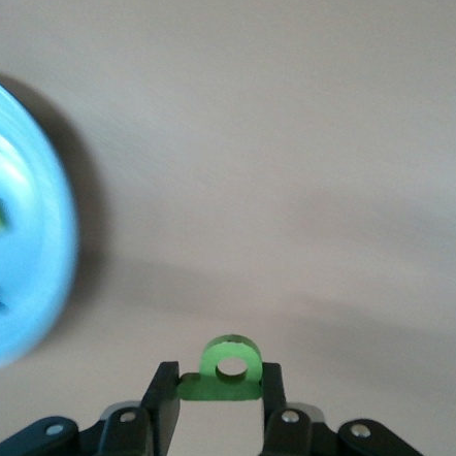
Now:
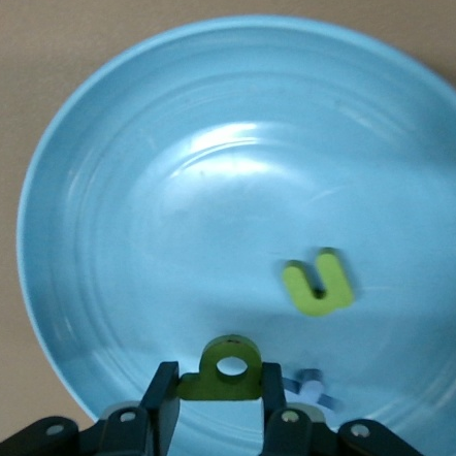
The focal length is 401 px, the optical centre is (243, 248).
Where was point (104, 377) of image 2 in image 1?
out of view
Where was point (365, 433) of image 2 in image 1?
on the gripper
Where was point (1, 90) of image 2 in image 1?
out of view
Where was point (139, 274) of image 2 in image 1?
out of view
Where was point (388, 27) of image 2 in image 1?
[21, 71]
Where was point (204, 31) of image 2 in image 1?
out of view
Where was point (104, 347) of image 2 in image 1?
out of view
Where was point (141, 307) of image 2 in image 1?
out of view
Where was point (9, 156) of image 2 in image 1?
out of view
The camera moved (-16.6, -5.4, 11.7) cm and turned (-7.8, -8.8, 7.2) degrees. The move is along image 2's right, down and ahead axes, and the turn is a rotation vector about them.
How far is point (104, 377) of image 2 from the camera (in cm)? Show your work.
In image 1: out of view, so can't triangulate
Estimated depth ≈ 19.4 cm
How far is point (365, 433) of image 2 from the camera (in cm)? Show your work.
In image 1: it moves with the camera, so can't triangulate
Estimated depth ≈ 10.6 cm
